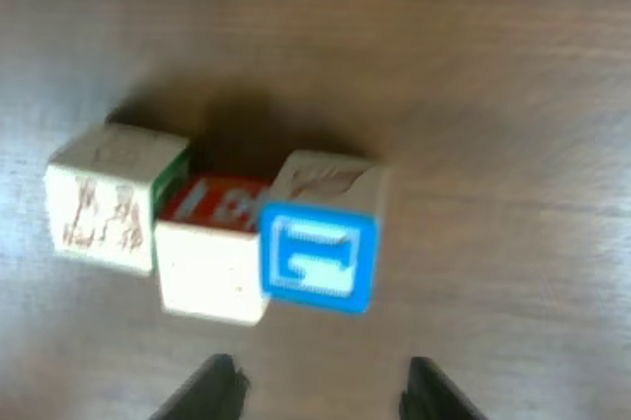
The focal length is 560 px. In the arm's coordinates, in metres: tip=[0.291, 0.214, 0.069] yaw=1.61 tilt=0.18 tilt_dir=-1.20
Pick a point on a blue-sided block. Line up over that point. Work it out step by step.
Blue-sided block: at (319, 241)
Where the gripper would land: (352, 231)
Error right in the picture ≈ -0.008 m
Error up in the picture ≈ -0.004 m
Picture right, in the arm's axes = (cos(yaw), sin(yaw)) = (cos(1.61), sin(1.61)) = (-0.039, 0.999)
Picture up, in the arm's axes = (-sin(yaw), cos(yaw)) = (-0.999, -0.039)
Move = error right · picture right + error up · picture up = -0.008 · (-0.039, 0.999) + (-0.004) · (-0.999, -0.039) = (0.004, -0.008) m
Goal = tip + move = (0.291, 0.214) + (0.004, -0.008) = (0.295, 0.206) m
Distance to move = √(0.004² + (-0.008)²) = 0.009 m
Already lined up (within 0.02 m)? 0.009 < 0.02, so yes
